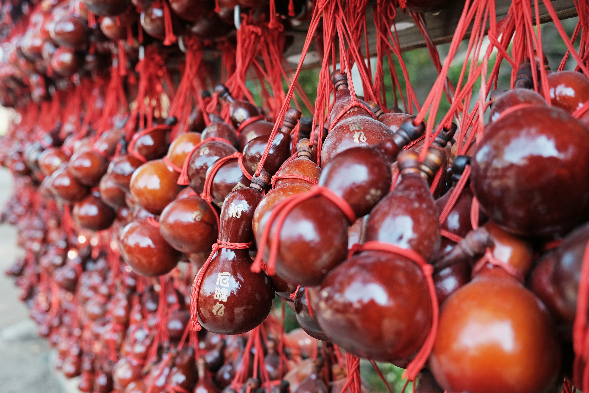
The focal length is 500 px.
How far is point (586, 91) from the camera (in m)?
0.288
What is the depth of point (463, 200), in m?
0.277
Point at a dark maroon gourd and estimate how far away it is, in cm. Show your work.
Position in the image: (386, 277)
Opposite edges: (361, 355), (416, 154)
Apparent span = sqrt((416 - 361)^2 + (355 - 154)^2) = 208 px
Physical span: about 10.0 cm
Depth = focal length * physical span / apparent span = 500 * 10.0 / 208 = 24.0 cm
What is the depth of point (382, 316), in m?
0.232
